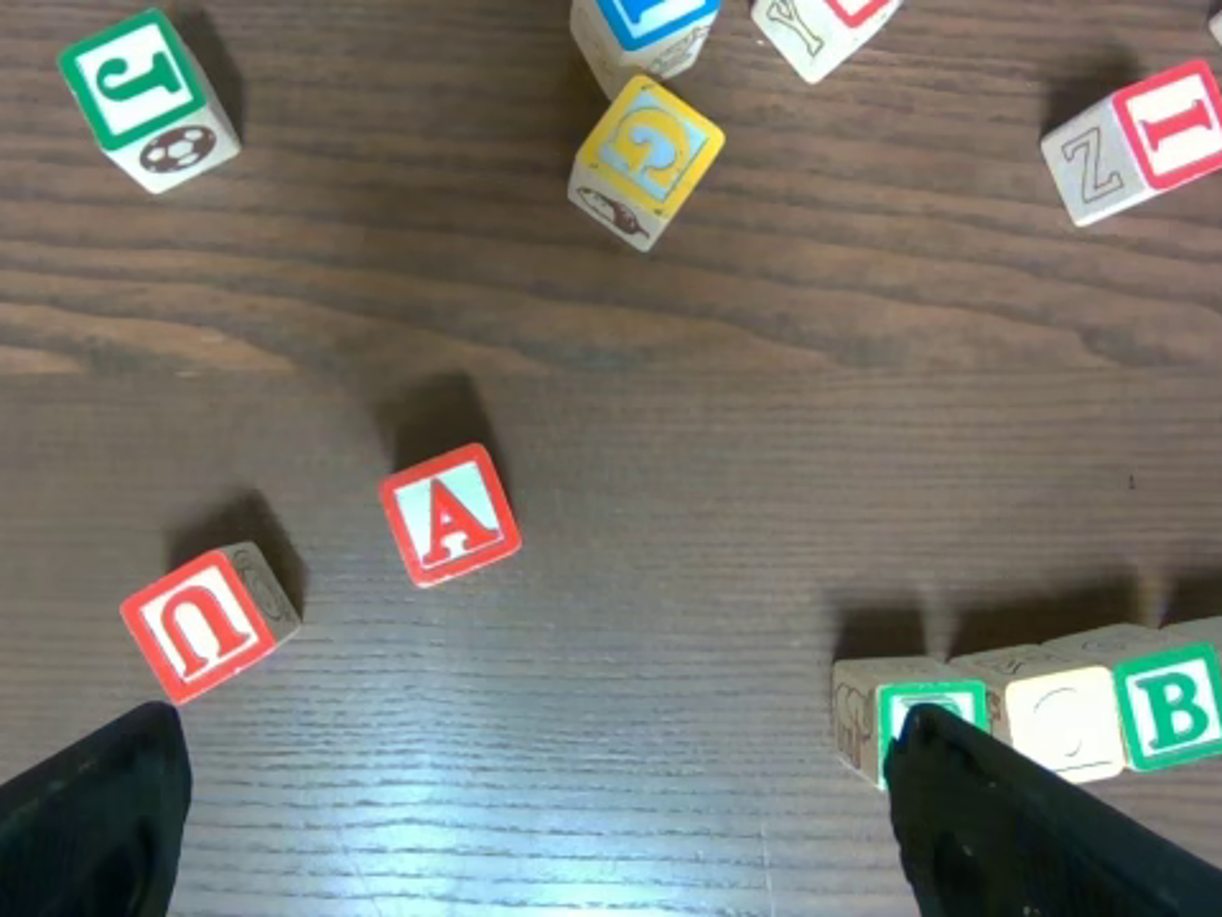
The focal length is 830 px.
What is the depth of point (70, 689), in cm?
23.9
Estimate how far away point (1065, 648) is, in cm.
23.9
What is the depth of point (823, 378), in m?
0.25
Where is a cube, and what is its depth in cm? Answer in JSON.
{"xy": [1151, 138], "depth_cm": 22.4}
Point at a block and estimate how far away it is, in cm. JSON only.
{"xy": [166, 138], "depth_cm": 22.0}
